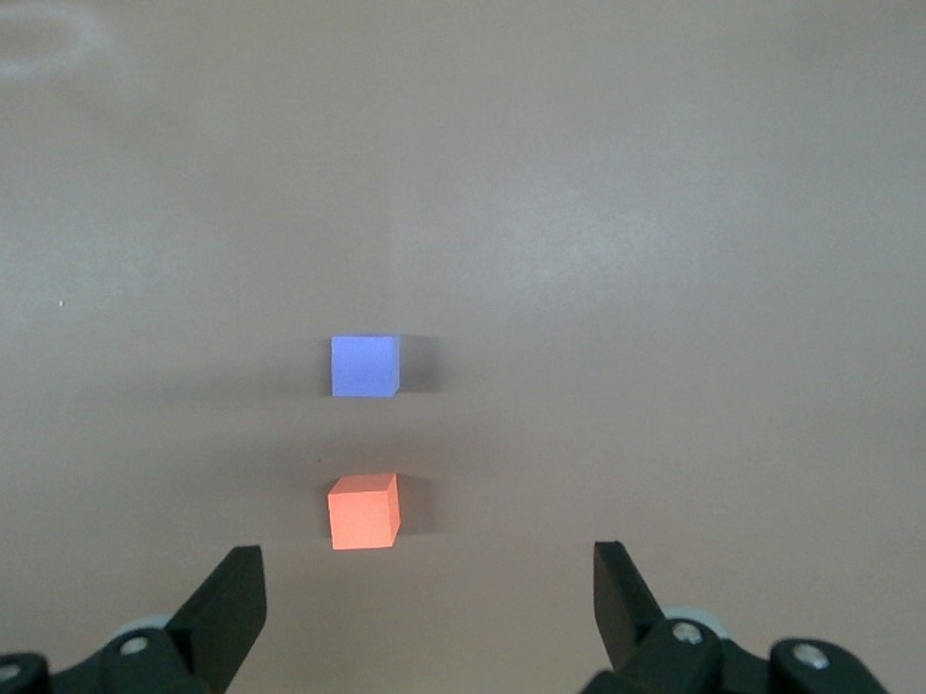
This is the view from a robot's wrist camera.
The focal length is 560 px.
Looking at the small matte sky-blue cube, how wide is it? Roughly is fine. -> 7 cm
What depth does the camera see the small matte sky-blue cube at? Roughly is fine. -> 55 cm
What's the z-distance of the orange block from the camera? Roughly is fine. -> 57 cm
